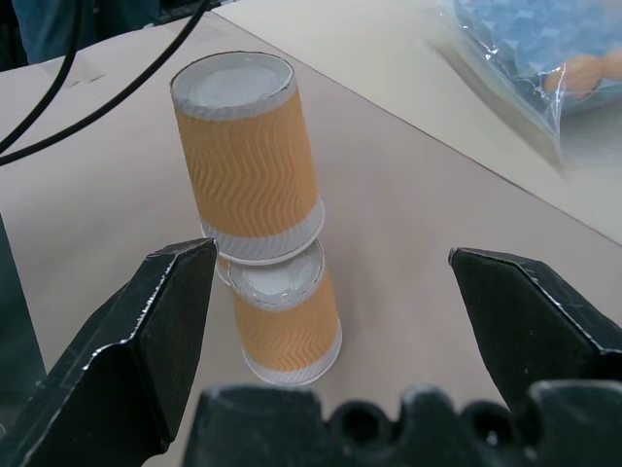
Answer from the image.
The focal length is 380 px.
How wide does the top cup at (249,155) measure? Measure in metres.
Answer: about 0.052 m
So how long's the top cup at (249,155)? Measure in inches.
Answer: about 3.7 in
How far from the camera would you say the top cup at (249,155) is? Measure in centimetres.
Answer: about 14.8 cm
